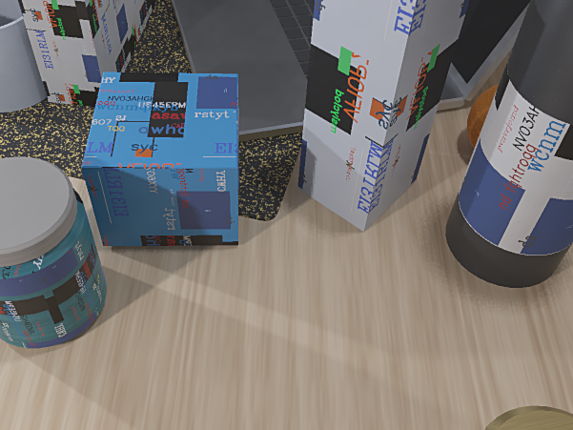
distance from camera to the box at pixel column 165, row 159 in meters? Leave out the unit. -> 0.414
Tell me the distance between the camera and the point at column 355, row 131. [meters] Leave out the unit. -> 0.434
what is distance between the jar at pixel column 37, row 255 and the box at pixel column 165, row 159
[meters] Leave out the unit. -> 0.103
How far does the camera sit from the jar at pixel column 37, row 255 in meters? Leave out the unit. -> 0.352
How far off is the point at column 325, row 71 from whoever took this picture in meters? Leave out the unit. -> 0.420
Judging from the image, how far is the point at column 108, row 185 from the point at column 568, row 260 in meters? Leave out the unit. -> 0.343
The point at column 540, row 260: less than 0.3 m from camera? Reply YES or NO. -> NO
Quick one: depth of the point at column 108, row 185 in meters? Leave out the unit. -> 0.420
